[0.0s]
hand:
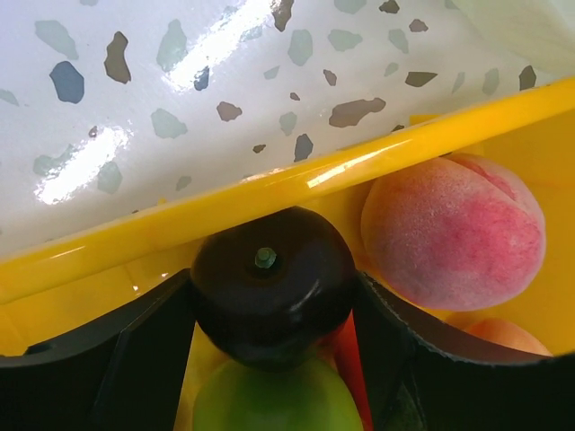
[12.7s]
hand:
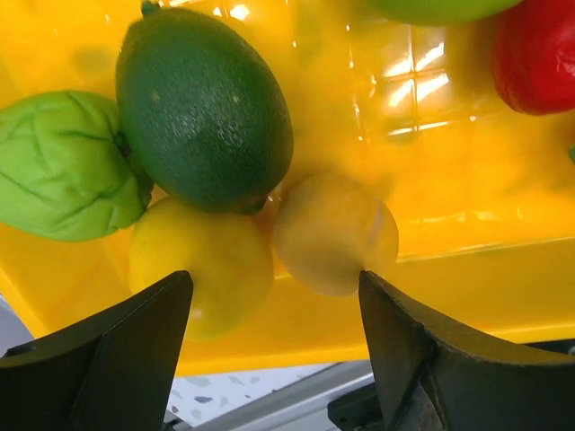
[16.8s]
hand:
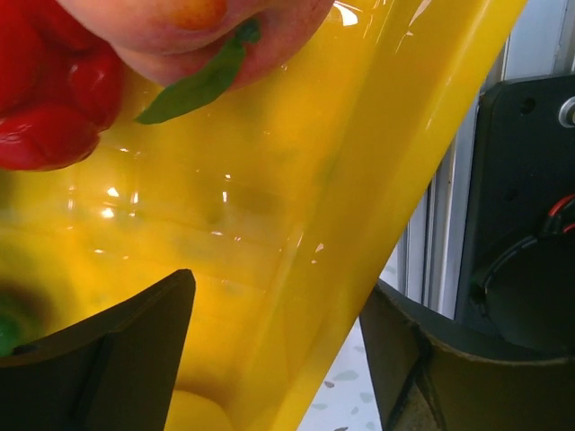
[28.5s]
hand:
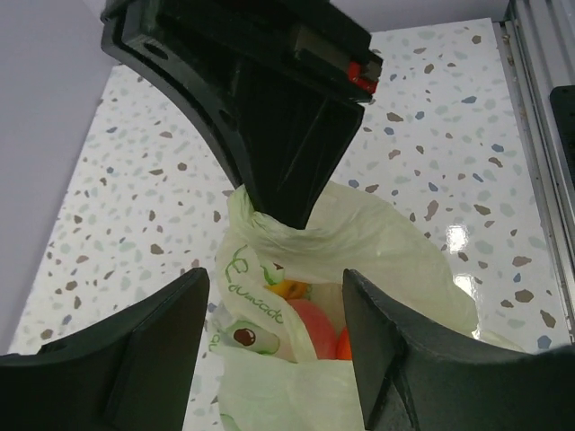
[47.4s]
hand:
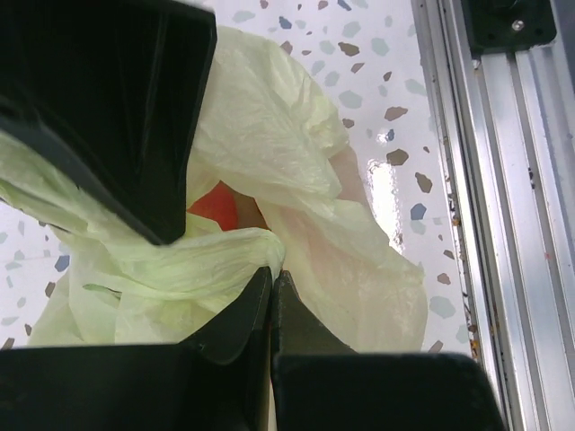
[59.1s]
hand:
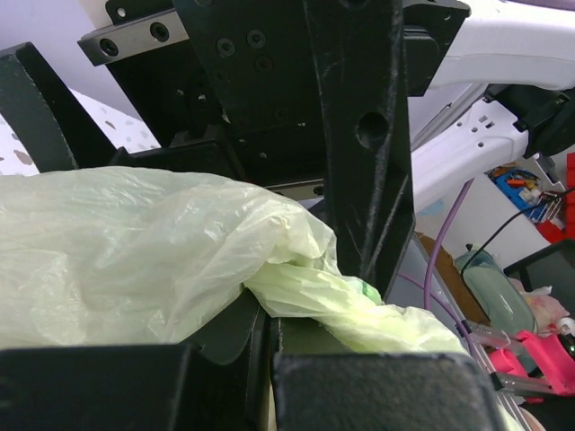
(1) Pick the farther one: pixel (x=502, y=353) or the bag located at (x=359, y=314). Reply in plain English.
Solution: Between pixel (x=502, y=353) and the bag located at (x=359, y=314), the object deeper in the scene is pixel (x=502, y=353).
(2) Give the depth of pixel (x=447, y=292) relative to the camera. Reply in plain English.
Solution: Pixel (x=447, y=292) is at a depth of 84.2 cm.
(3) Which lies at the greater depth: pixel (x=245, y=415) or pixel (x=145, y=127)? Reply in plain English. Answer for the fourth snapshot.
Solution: As for pixel (x=245, y=415) and pixel (x=145, y=127), the farther away is pixel (x=145, y=127).
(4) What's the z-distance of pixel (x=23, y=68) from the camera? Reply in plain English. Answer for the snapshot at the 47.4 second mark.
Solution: The range from the camera to pixel (x=23, y=68) is 6.7 cm.
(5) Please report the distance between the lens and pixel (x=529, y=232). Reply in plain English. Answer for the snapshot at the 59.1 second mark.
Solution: Pixel (x=529, y=232) lies at roughly 200.0 cm from the camera.
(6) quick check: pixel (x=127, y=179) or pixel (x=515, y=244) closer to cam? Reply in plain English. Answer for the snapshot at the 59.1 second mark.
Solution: Between pixel (x=127, y=179) and pixel (x=515, y=244), the one closer to the camera is pixel (x=127, y=179).
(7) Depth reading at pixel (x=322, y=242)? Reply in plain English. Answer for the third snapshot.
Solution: Measured from the camera, pixel (x=322, y=242) is 14.9 cm away.
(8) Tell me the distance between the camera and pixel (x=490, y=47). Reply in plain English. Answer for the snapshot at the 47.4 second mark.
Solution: Measured from the camera, pixel (x=490, y=47) is 30.2 cm away.
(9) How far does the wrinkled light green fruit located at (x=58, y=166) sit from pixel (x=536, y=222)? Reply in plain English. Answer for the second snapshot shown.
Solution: Between pixel (x=536, y=222) and the wrinkled light green fruit located at (x=58, y=166), the distance is 24.4 cm.
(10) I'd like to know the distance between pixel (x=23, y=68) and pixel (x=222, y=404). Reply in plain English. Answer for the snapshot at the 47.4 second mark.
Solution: Pixel (x=23, y=68) and pixel (x=222, y=404) are 7.2 cm apart.
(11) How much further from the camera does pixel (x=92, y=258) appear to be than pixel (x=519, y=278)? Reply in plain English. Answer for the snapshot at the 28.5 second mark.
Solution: Behind pixel (x=519, y=278), at a greater camera distance, sits pixel (x=92, y=258), by 12.8 cm.
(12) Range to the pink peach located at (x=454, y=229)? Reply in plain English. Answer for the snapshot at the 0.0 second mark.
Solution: The distance from the camera to the pink peach located at (x=454, y=229) comes out to 12.3 cm.
